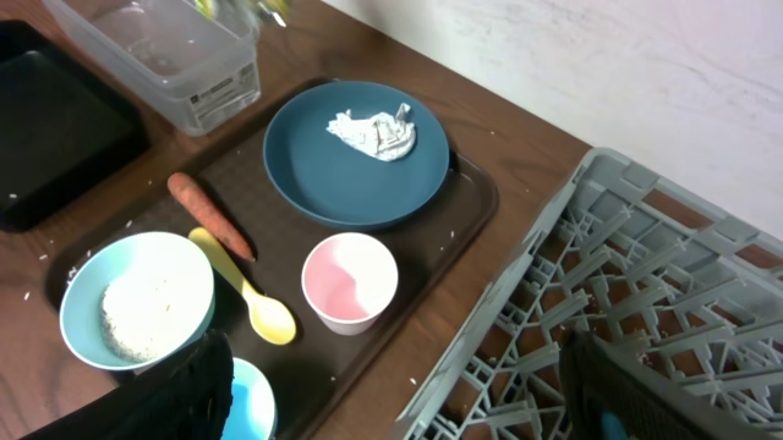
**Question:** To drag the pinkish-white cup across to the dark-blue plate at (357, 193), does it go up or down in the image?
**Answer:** Up.

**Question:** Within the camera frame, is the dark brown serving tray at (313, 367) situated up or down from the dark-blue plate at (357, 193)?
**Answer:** Down.

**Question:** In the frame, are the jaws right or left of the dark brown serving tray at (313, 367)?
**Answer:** Right.

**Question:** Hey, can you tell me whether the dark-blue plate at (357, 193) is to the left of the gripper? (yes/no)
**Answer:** Yes.

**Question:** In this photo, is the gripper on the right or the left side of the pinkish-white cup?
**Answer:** Right.

